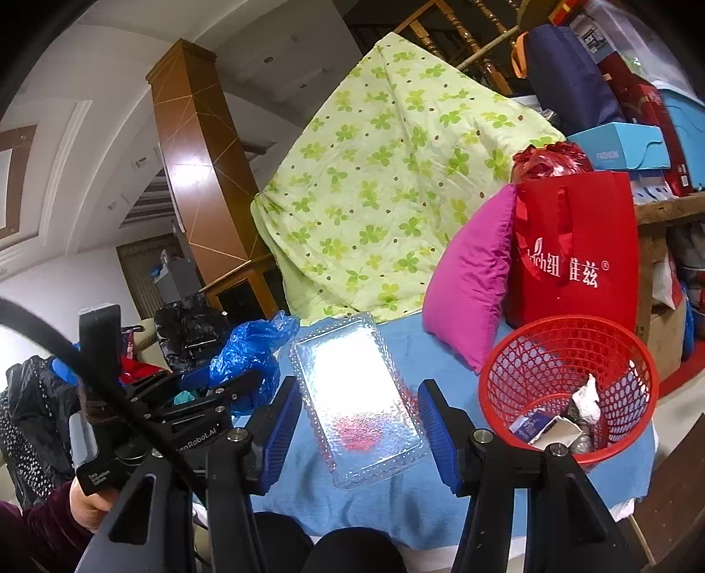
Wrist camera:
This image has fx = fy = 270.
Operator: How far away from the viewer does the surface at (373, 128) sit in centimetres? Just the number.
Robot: 110.0
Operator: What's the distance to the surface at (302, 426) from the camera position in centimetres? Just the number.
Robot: 58.7
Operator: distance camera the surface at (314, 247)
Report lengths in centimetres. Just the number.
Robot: 132.0
